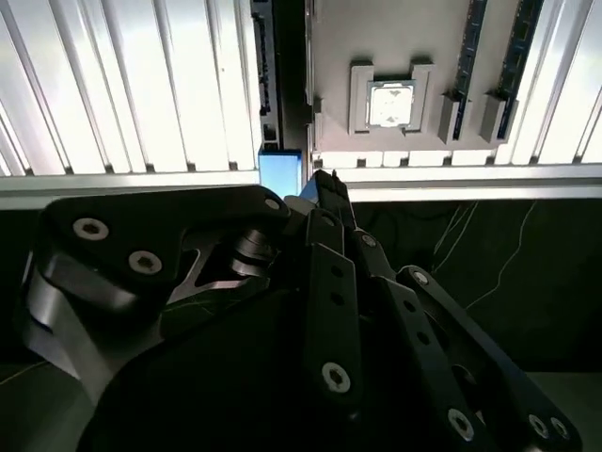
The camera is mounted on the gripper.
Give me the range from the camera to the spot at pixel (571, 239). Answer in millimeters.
About 1455 mm from the camera.
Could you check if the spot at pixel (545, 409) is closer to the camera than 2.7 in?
No
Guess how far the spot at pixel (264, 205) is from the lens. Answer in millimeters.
Approximately 112 mm.
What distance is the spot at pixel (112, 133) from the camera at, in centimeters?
34 cm from the camera.
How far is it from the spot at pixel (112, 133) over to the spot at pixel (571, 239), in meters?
About 1.68 m.
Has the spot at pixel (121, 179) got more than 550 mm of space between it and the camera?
No
